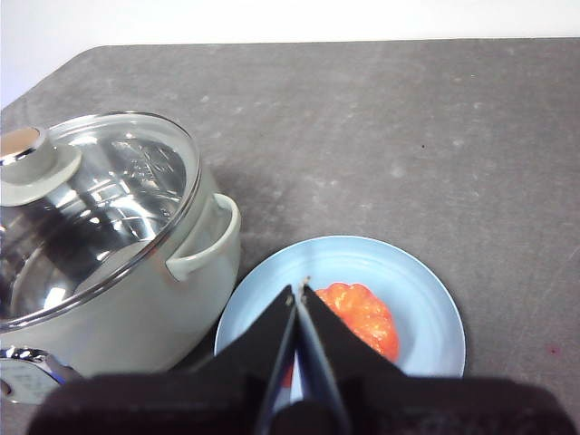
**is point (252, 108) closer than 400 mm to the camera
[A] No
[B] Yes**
A

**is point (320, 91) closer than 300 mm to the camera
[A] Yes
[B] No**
B

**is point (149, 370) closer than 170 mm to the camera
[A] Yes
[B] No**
B

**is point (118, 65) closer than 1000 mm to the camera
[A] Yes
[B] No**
A

